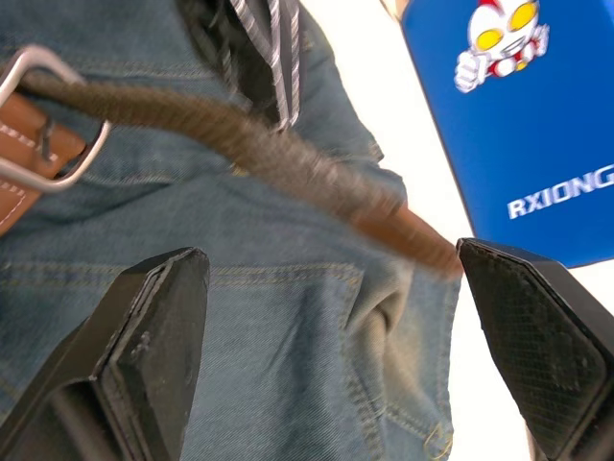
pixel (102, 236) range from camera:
18.5 cm
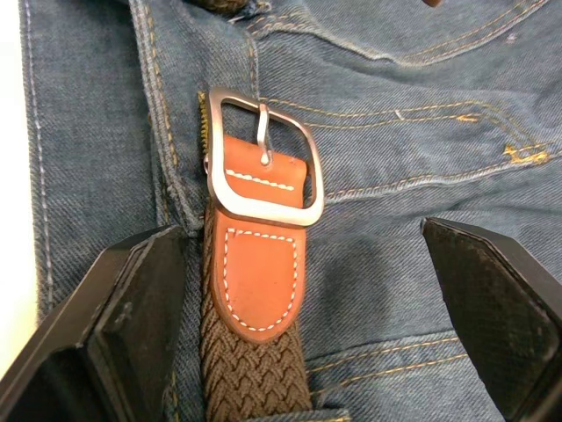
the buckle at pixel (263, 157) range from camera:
10.5 cm
